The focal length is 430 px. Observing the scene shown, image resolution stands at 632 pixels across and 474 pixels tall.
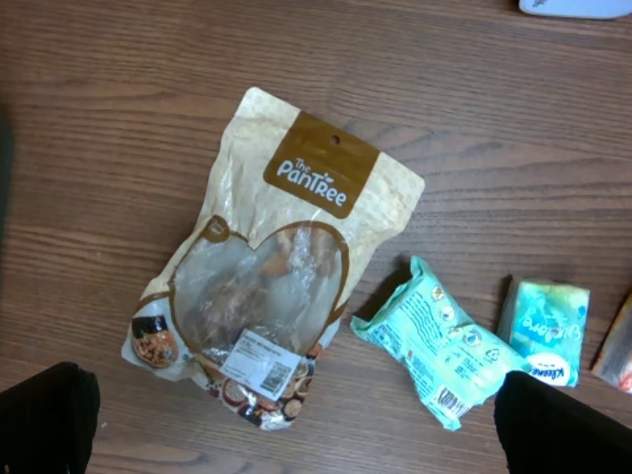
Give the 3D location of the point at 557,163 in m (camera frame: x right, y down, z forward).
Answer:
(0.188, -0.057, 0.342)

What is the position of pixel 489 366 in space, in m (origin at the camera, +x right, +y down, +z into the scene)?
(0.124, 0.094, 0.314)

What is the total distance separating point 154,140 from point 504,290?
30.2 centimetres

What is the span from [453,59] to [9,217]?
37.9cm

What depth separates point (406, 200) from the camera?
329 mm

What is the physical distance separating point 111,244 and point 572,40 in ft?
1.30

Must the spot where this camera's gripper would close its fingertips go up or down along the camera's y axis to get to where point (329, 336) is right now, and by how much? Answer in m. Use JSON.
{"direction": "down", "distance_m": 0.043}

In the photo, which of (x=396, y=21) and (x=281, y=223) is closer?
(x=281, y=223)

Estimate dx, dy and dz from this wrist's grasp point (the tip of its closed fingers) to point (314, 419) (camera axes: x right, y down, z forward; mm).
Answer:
(4, 112, 247)

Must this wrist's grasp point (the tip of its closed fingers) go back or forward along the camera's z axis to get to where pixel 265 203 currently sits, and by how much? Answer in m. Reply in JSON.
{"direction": "forward", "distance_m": 0.213}

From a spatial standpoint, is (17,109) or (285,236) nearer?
(285,236)

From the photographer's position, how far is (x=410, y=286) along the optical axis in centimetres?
30.2

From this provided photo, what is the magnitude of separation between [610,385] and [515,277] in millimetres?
114

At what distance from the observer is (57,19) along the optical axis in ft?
1.09

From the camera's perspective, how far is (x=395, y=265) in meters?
0.34

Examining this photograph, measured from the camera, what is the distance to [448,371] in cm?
31.6

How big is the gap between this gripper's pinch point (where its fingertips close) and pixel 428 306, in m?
0.23

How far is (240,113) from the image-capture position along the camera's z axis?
0.33m

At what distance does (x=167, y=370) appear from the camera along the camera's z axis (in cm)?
30.7

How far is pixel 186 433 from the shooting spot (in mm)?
341

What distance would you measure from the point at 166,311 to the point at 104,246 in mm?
83

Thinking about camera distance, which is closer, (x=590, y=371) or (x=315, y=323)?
(x=315, y=323)

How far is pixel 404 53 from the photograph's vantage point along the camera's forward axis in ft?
1.11

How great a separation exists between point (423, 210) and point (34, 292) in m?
0.32

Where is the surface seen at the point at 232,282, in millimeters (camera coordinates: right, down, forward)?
(-61, 33, 311)
